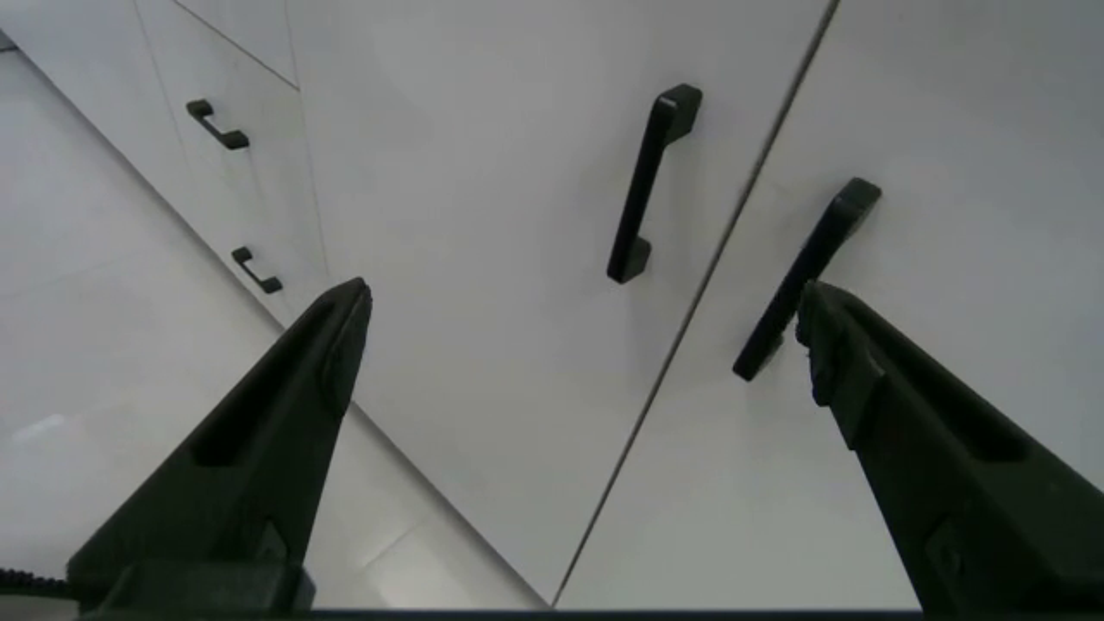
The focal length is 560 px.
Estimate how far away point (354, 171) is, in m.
0.471
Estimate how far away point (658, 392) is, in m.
0.322
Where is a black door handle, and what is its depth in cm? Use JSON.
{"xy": [849, 207], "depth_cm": 18.7}
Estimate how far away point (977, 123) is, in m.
0.166
